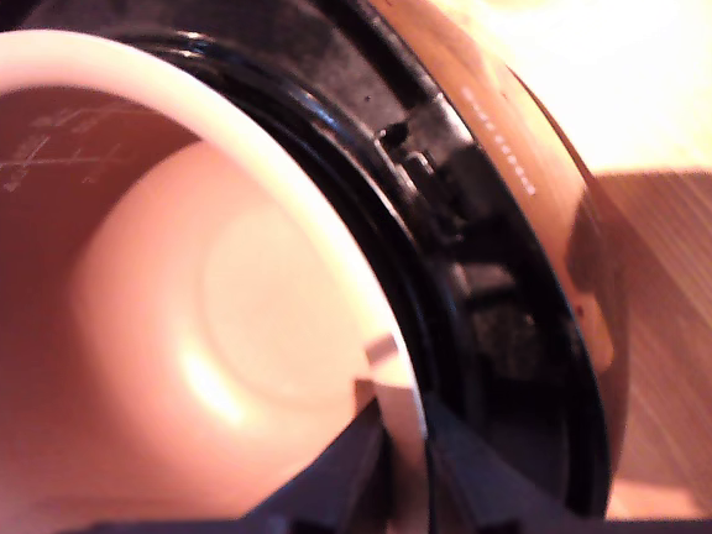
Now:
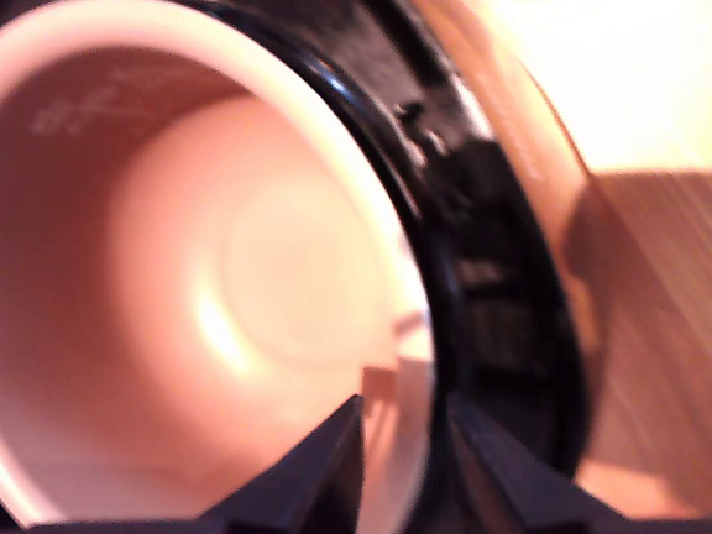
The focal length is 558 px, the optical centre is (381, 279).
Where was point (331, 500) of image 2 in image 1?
on the gripper
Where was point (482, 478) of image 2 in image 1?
on the gripper
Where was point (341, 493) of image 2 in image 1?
on the gripper
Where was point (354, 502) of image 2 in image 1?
on the gripper
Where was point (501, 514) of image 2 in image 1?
on the gripper
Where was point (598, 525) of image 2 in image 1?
on the gripper
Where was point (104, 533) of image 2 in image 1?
on the gripper
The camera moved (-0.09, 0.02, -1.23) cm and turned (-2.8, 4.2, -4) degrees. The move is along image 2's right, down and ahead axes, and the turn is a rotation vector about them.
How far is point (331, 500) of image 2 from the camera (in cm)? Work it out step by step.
In image 1: it moves with the camera, so can't triangulate
Estimated depth: about 9.8 cm
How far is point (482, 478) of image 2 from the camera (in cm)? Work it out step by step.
In image 1: it moves with the camera, so can't triangulate
Estimated depth: about 9.7 cm
